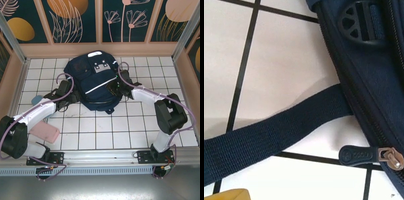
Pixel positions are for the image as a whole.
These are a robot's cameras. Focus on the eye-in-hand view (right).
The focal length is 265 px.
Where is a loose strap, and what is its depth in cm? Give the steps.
Location: (243, 153)
Endpoints: (244, 127), (260, 161)
Size in pixels = sqrt((260 - 244)^2 + (161 - 127)^2) = 38 px
Real size ≈ 2.4 cm
Distance = focal length * real size / size in pixels = 265 * 2.4 / 38 = 16.7 cm
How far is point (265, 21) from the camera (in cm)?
18.8
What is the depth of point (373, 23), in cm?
15.8
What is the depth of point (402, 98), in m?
0.159
